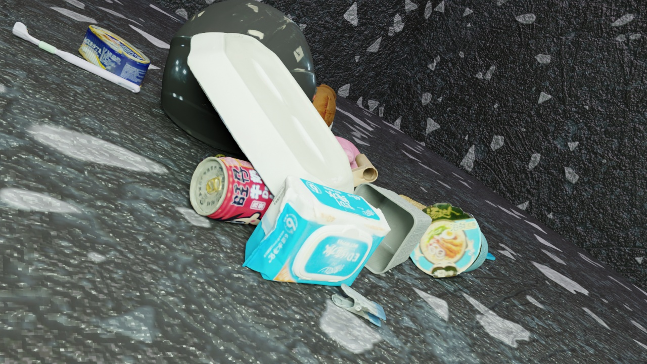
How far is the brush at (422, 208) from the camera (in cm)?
93.2
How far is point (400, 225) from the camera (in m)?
0.581
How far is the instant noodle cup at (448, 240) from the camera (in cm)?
72.3
